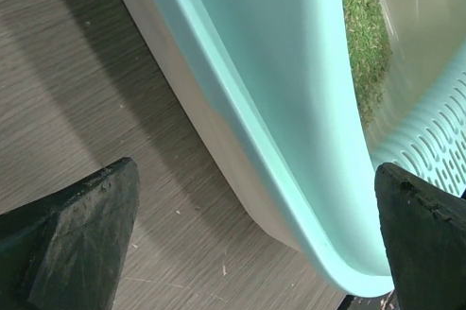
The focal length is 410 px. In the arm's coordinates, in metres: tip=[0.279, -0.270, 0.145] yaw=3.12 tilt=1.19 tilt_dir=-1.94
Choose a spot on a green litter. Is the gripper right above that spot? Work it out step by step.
Green litter: at (367, 41)
Spot straight below the gripper: (121, 178)
Offset right in the image ~ 0.236 m
Offset up in the image ~ 0.143 m
Image right, in the arm's axes = (cos(yaw), sin(yaw)) = (cos(3.12), sin(3.12)) = (-1.000, 0.022)
Image up, in the arm's axes = (-sin(yaw), cos(yaw)) = (-0.022, -1.000)
Move = offset right * image right + offset up * image up = 0.236 * (-1.000, 0.022) + 0.143 * (-0.022, -1.000) = (-0.239, -0.138) m
Goal = tip + move = (0.279, -0.270) + (-0.239, -0.138) = (0.040, -0.408) m
Distance to move = sqrt((-0.239)**2 + (-0.138)**2) = 0.276 m
Lined up (within 0.02 m)? 0.276 >= 0.02, so no
